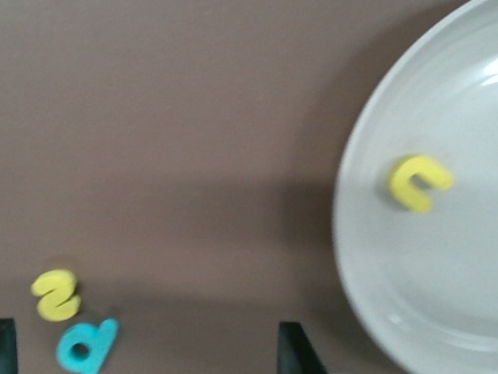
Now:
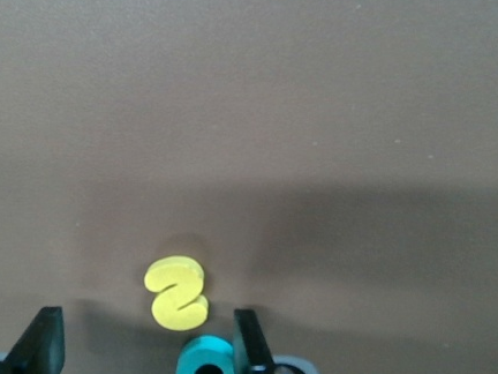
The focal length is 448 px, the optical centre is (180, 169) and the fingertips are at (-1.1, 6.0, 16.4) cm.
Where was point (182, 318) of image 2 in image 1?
[58, 313]
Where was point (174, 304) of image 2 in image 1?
[53, 303]
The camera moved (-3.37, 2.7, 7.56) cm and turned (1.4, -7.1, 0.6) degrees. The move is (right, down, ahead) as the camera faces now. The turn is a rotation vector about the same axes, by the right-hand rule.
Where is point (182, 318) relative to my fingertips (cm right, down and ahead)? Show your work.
Match in image 1: (58, 313)
Lens distortion: small
Corrected for the turn = (58, 313) rotated by (-1.4, 7.1, -0.6) degrees = (117, 322)
Disparity in x = 117 - 182 = -65 px
Pixels from centre = 117 - 180 = -63 px
Depth = (focal length · move right - pixels from centre · move ahead) / disparity = (448 · (-3.37) - (-63) · 7.56) / (-65) = (-1509.76 - (-476.28)) / (-65) = -1033.48 / (-65) = 15.9 cm
Right of the camera = (x - centre x) · depth / focal length = (182 - 180) · 15.9 / 448 = 0.1 cm
Down from the camera = (y - centre y) · depth / focal length = (318 - 169) · 15.9 / 448 = 5.3 cm
From the fingertips = (right, down, depth) - fingertips = (0.1, 5.3, 15.9) - (-1.1, 6.0, 16.4) = (1.2, -0.7, -0.5) cm
Between the fingers? yes
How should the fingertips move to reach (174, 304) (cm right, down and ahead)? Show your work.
Match in image 1: (53, 303)
Lens distortion: small
Corrected for the turn = (53, 303) rotated by (-1.4, 7.1, -0.6) degrees = (112, 312)
Disparity in x = 112 - 174 = -62 px
Pixels from centre = 112 - 180 = -68 px
Depth = (focal length · move right - pixels from centre · move ahead) / disparity = (448 · (-3.37) - (-68) · 7.56) / (-62) = (-1509.76 - (-514.08)) / (-62) = -995.68 / (-62) = 16.1 cm
Right of the camera = (x - centre x) · depth / focal length = (174 - 180) · 16.1 / 448 = -0.2 cm
Down from the camera = (y - centre y) · depth / focal length = (304 - 169) · 16.1 / 448 = 4.9 cm
From the fingertips = (right, down, depth) - fingertips = (-0.2, 4.9, 16.1) - (-1.1, 6.0, 16.4) = (0.9, -1.1, -0.3) cm
Between the fingers? maybe
